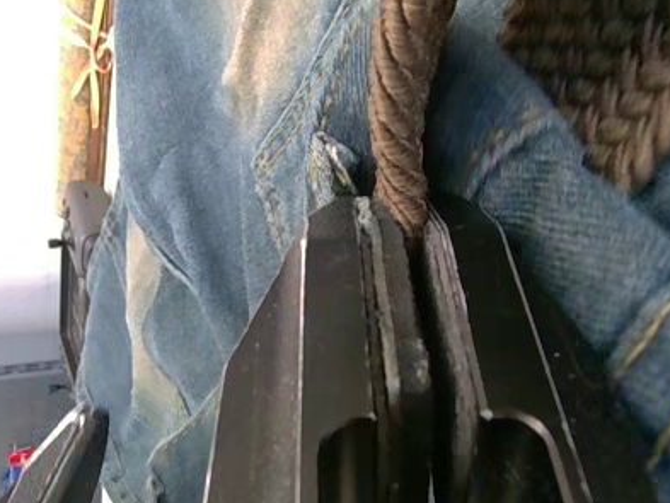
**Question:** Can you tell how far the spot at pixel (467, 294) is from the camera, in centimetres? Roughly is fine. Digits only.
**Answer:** 7

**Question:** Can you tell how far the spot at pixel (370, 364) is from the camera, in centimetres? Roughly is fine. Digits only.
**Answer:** 6

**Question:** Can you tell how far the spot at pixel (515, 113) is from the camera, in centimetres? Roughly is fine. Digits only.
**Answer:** 8

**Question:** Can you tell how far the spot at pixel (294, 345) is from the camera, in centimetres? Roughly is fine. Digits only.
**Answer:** 6

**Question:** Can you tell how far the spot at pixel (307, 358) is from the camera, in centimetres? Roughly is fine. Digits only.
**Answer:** 6

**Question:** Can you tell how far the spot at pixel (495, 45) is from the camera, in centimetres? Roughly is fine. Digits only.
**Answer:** 9

